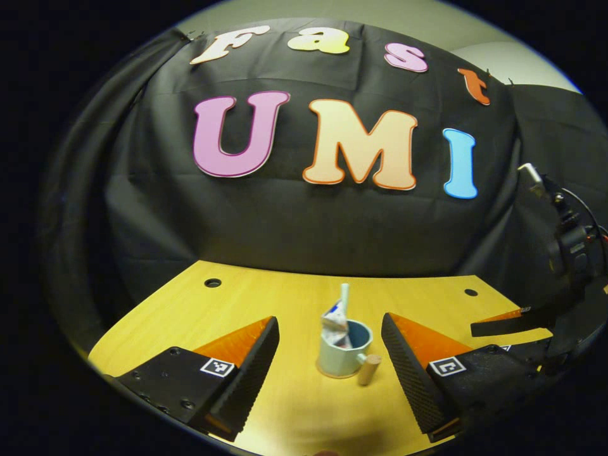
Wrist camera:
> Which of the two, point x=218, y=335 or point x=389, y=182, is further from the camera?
Point x=389, y=182.
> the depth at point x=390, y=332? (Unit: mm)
About 112 millimeters.
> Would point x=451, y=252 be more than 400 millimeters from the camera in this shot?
Yes.
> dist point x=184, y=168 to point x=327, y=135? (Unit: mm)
About 451 millimeters.
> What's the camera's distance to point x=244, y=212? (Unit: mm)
About 589 millimeters.
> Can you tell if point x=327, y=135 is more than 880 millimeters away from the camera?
No.
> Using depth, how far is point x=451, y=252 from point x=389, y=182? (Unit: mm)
About 404 millimeters.
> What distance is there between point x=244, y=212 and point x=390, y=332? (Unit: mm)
About 549 millimeters.
